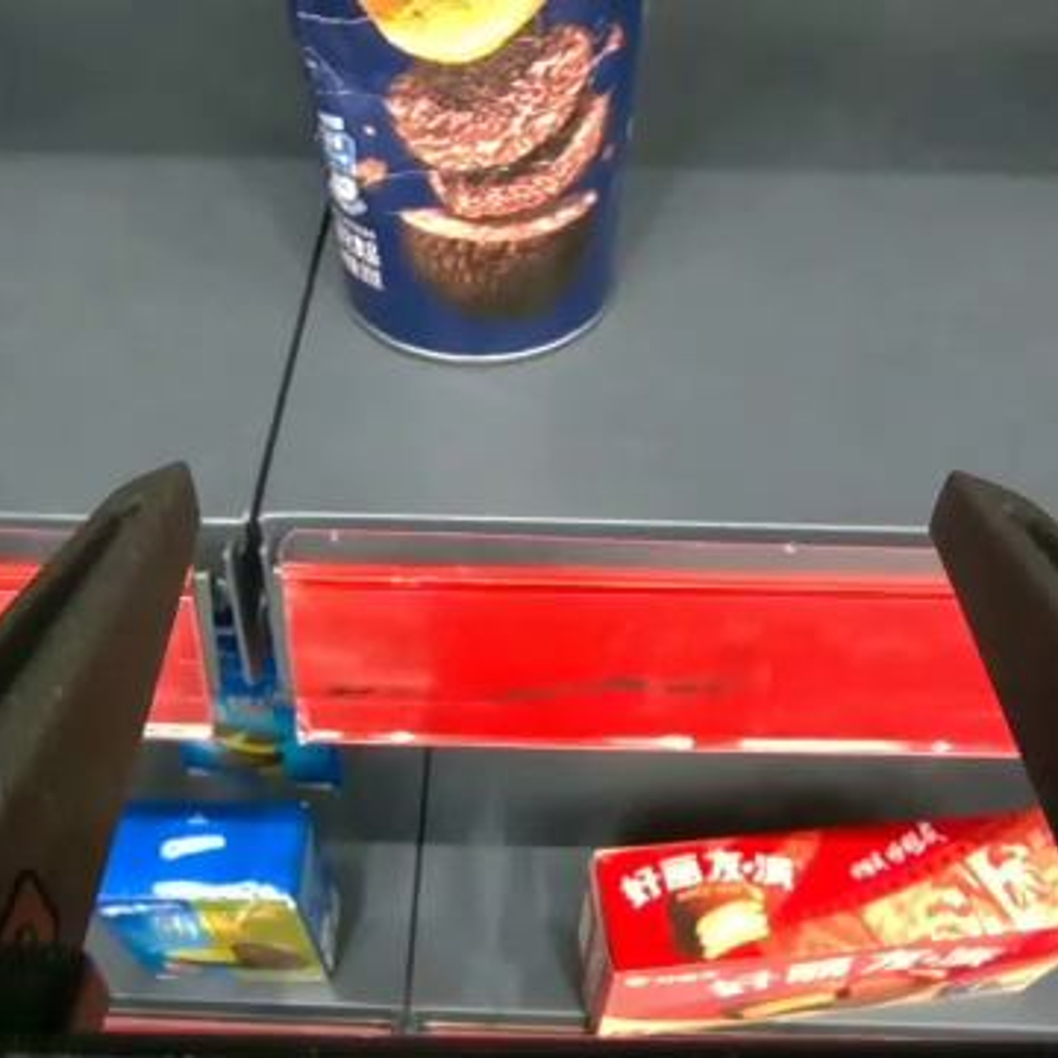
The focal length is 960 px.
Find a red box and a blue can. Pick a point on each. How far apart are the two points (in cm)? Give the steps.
Red box: pixel (903, 912), depth ≈ 44.7 cm
Blue can: pixel (471, 89), depth ≈ 17.7 cm
Difference in the image plane ≈ 32.4 cm
Depth difference = 44.7 - 17.7 = 27.0 cm
Straight-line distance = √(difference in the image plane² + depth difference²) = √(32.4² + 27.0²) = 42.2 cm
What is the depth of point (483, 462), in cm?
20.3
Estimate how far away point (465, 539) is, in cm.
18.8
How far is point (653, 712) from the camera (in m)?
0.199
